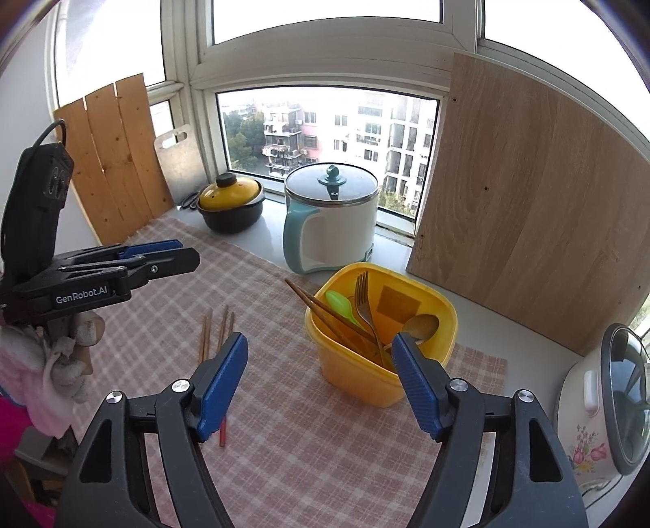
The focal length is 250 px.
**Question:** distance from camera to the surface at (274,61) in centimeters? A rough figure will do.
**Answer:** 39cm

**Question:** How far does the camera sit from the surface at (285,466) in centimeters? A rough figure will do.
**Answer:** 23cm

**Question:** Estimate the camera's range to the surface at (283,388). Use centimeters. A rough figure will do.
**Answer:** 31cm

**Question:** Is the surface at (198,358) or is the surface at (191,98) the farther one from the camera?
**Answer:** The surface at (191,98)

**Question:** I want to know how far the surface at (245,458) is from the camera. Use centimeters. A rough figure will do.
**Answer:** 24cm

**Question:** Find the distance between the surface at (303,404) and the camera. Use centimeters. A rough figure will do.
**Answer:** 30cm

